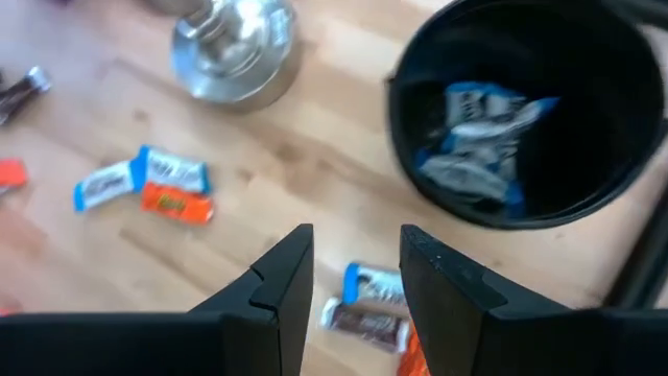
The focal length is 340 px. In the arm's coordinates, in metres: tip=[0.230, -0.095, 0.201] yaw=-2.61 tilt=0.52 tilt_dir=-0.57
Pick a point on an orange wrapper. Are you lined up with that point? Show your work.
Orange wrapper: pixel (186, 207)
Spot straight below the gripper: (401, 228)
Gap right in the image ~ -0.209 m
Gap up in the image ~ 0.019 m
Image right, in the arm's axes = (cos(yaw), sin(yaw)) = (cos(-2.61), sin(-2.61)) = (-0.862, -0.507)
Image up, in the arm's axes = (-sin(yaw), cos(yaw)) = (0.507, -0.862)
Move = gap right * image right + gap up * image up = -0.209 * (-0.862, -0.507) + 0.019 * (0.507, -0.862) = (0.190, 0.090) m
Target = tip + move = (0.230, -0.095) + (0.190, 0.090) = (0.420, -0.005) m
Distance to move = sqrt(0.190**2 + 0.090**2) = 0.210 m
Lined up (within 0.02 m)? 0.210 >= 0.02, so no
